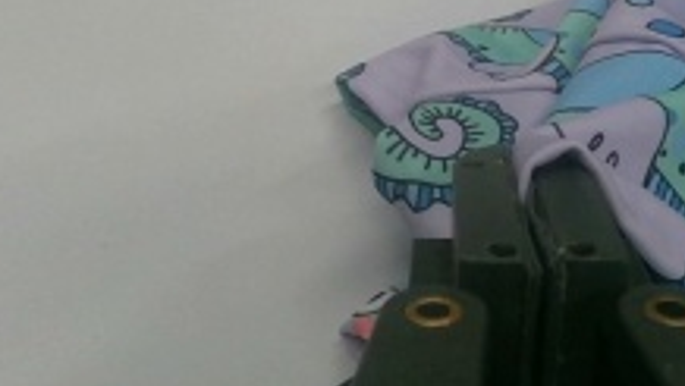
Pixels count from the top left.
what is distance of point x=111, y=205 to the camera
Report lengths in inches. Answer in a sentence.
Answer: The depth at point x=111, y=205 is 6.3in.
In terms of distance from the camera, does point x=661, y=26 exceed point x=199, y=51? (Y/N)
Answer: N
Point x=102, y=214 is it farther from camera than point x=554, y=171? (Y/N)
Answer: Y
point x=306, y=130 further than 4in from cam
(Y/N)
Answer: Y
How far does point x=570, y=224 lie from the point of view of this shot (inches)? Answer in a sentence.
Answer: The z-distance from the camera to point x=570, y=224 is 3.3in.
How far off is point x=570, y=224 from point x=199, y=51 (inches)? Answer in a sentence.
Answer: Measured point to point, point x=199, y=51 and point x=570, y=224 are 5.4in apart.
